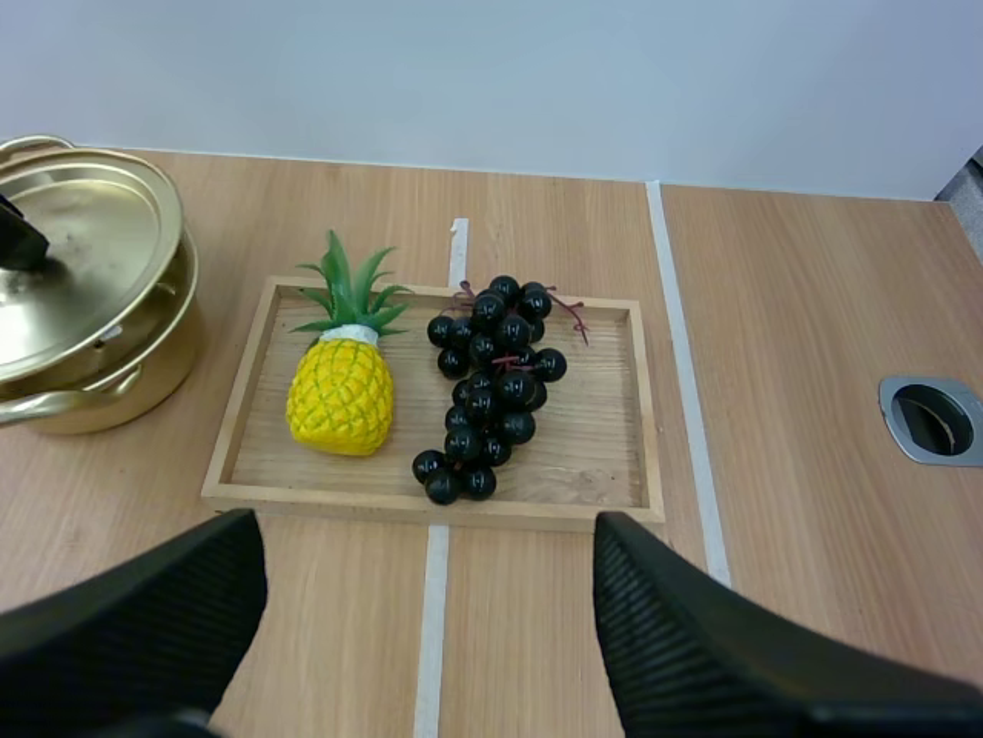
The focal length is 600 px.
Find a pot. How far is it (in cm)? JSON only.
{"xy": [100, 319], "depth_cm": 31.1}
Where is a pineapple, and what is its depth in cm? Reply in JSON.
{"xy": [340, 400], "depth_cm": 32.0}
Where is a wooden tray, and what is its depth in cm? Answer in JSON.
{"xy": [589, 462], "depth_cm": 37.1}
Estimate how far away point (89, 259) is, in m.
0.34
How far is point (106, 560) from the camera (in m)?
0.33
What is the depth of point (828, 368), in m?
0.43
